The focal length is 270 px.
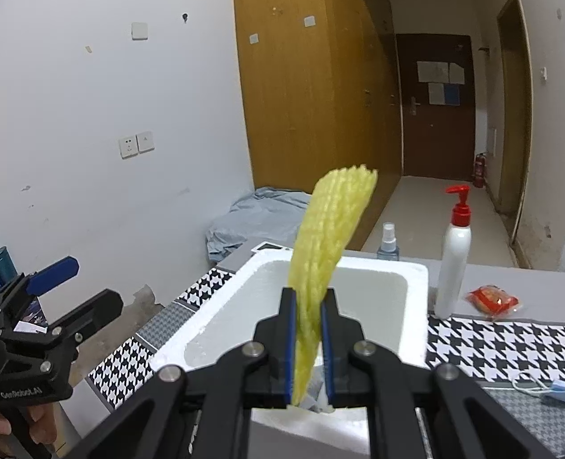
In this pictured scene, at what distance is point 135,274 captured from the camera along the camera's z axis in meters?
1.085

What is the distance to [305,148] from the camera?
1.455m

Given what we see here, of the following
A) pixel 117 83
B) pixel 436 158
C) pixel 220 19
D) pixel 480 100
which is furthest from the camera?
pixel 436 158

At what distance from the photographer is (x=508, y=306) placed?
0.979 feet

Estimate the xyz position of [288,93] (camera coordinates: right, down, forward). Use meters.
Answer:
(0.019, -0.742, 1.363)

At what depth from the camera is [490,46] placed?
180.3 centimetres

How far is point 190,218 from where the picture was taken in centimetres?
133.9

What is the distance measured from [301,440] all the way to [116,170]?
45.01 inches

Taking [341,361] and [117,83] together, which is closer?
[341,361]

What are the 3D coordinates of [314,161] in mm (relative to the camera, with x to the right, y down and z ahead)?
(175, -375, 1468)

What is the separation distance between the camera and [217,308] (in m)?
0.215

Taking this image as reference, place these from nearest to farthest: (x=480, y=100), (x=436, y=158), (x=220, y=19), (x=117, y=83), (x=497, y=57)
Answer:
(x=117, y=83) < (x=220, y=19) < (x=497, y=57) < (x=480, y=100) < (x=436, y=158)

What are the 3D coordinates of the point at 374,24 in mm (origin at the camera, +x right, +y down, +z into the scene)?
(795, -1870, 1863)

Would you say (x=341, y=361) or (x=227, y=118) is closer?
(x=341, y=361)

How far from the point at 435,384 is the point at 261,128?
5.345 ft

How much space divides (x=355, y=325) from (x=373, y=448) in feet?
0.161

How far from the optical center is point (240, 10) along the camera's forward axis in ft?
4.095

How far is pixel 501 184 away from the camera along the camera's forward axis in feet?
6.590

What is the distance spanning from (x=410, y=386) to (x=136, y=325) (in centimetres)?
131.3

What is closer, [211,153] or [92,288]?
[92,288]

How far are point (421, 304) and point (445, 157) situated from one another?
12.314ft

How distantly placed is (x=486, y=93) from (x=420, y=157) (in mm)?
1337

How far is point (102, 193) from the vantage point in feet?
2.994
